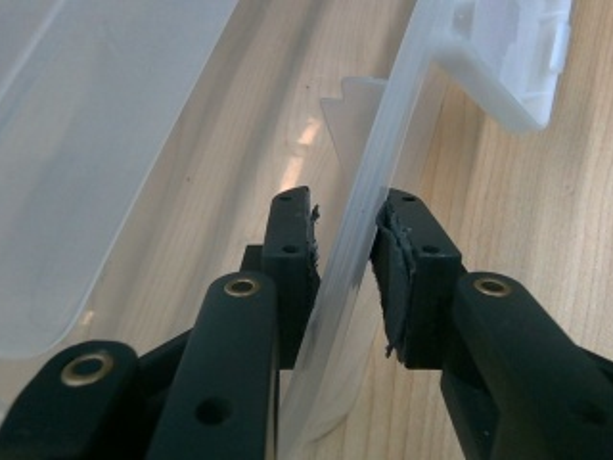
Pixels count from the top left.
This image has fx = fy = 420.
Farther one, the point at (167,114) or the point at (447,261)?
point at (167,114)
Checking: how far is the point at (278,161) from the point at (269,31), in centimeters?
9.2
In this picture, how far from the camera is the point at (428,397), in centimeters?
15.7
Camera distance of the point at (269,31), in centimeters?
24.8
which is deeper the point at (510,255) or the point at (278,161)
point at (278,161)
